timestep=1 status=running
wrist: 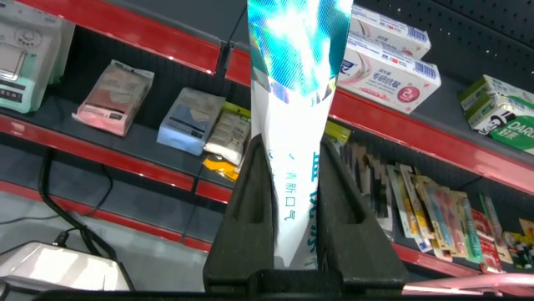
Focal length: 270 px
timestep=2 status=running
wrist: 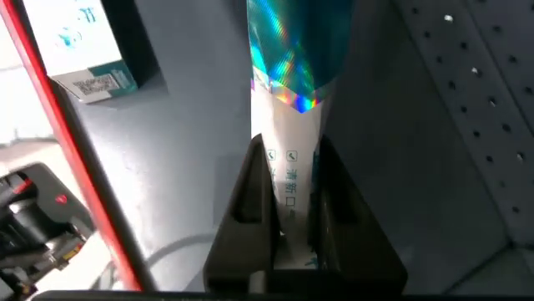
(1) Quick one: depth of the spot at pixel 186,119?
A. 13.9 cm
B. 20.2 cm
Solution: B.
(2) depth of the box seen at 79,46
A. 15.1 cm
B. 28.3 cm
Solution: A.
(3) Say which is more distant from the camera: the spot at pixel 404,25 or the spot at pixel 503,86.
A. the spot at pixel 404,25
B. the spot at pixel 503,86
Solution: A.
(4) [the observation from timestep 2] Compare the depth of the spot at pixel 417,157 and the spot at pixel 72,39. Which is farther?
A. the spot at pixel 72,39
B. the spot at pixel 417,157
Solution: B.
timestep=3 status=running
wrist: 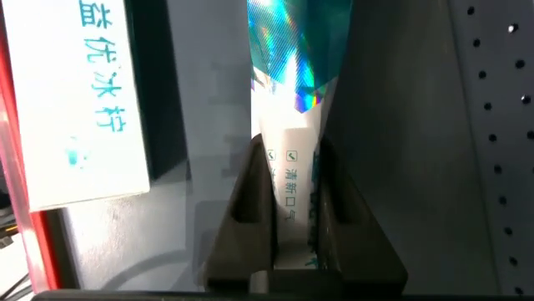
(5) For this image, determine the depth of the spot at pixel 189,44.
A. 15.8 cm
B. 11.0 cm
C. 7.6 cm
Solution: A.
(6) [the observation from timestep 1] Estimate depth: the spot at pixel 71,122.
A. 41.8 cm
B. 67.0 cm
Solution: B.
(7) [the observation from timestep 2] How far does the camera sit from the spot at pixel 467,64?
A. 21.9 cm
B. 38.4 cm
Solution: A.
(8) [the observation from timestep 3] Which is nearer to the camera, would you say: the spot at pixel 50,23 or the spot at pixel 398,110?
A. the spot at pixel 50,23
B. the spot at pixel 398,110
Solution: A.
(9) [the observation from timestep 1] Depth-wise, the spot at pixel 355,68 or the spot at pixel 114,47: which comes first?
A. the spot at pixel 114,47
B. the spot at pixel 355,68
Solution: B.
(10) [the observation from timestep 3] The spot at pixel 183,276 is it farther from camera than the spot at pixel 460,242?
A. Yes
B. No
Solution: B.
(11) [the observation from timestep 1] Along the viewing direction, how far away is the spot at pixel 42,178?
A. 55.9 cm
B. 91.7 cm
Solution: B.
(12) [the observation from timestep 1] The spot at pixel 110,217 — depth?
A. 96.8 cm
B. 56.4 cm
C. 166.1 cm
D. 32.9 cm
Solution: A.
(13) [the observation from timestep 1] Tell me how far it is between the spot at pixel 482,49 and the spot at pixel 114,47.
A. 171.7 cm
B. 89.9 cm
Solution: B.
